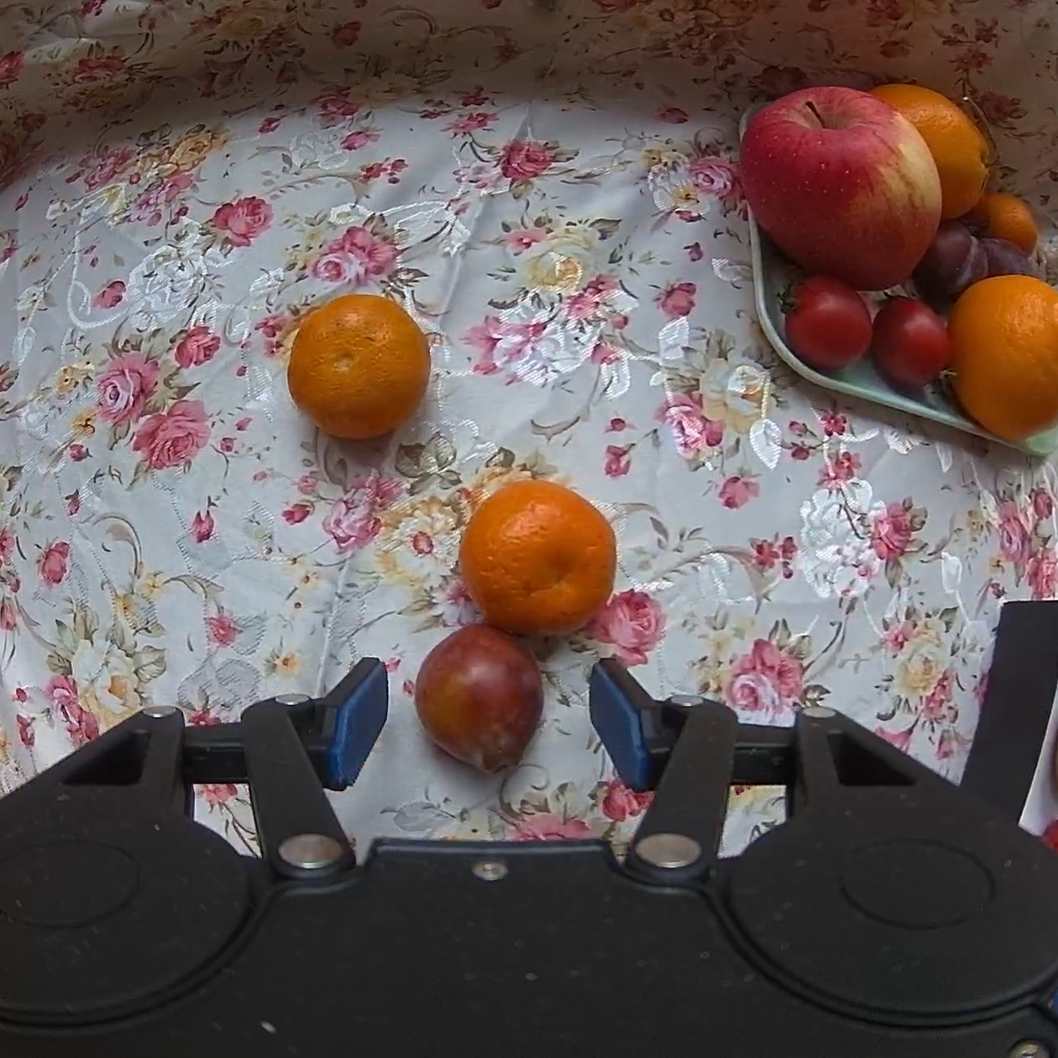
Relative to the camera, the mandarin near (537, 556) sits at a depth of 15 cm.
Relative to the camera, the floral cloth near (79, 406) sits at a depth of 19 cm.
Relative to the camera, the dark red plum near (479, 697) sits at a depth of 15 cm.
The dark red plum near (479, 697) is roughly 4 cm across.
